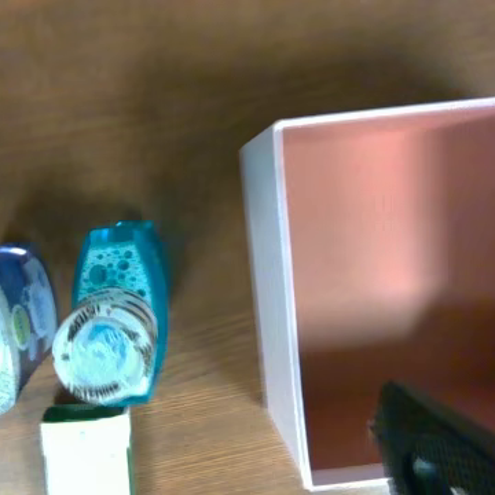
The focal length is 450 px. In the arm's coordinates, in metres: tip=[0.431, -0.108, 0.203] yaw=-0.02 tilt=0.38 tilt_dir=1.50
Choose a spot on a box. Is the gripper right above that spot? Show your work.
Box: pixel (436, 224)
Going straight down, the gripper lands at: (179, 274)
Error right in the picture ≈ 0.181 m
Error up in the picture ≈ 0.037 m
Picture right, in the arm's axes = (cos(yaw), sin(yaw)) = (cos(-0.02), sin(-0.02)) = (1.000, -0.020)
Picture up, in the arm's axes = (-sin(yaw), cos(yaw)) = (0.020, 1.000)
Move = error right × picture right + error up × picture up = 0.181 × (1.000, -0.020) + 0.037 × (0.020, 1.000) = (0.182, 0.033) m
New position = tip + move = (0.431, -0.108) + (0.182, 0.033) = (0.613, -0.075) m
Length of the move = √(0.182² + 0.033²) = 0.185 m
Lined up (within 0.02 m)? 0.185 ≥ 0.02, so no
